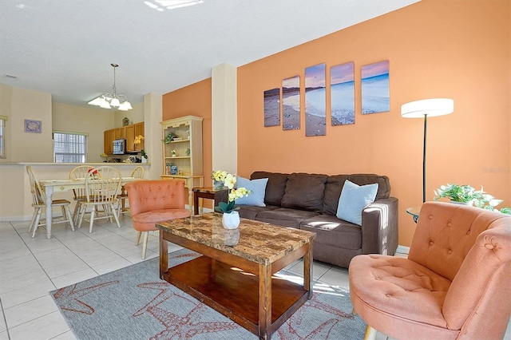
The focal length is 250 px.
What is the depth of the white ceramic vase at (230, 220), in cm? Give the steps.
Edges: (232, 210), (232, 229)
True size ≈ 15.1 cm
Size in pixels = 229 - 210 = 19 px
Depth = focal length × true size / size in pixels = 250 × 15.1 / 19 = 198.7 cm
